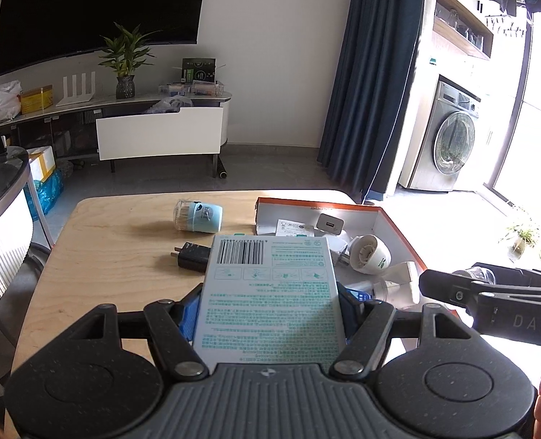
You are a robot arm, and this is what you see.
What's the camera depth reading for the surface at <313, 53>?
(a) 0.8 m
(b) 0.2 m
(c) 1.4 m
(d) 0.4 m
c

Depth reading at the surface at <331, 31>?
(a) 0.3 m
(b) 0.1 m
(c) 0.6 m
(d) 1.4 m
d

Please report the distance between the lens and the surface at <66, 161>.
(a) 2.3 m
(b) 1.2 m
b

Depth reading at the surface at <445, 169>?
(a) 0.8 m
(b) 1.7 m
b

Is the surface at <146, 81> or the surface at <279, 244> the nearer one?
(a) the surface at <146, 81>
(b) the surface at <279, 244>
b

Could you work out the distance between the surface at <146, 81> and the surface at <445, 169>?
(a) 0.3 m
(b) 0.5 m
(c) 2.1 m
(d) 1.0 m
c

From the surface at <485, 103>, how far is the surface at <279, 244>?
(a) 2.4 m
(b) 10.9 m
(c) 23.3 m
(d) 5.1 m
a

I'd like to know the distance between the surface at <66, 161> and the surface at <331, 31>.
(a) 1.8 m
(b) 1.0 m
a

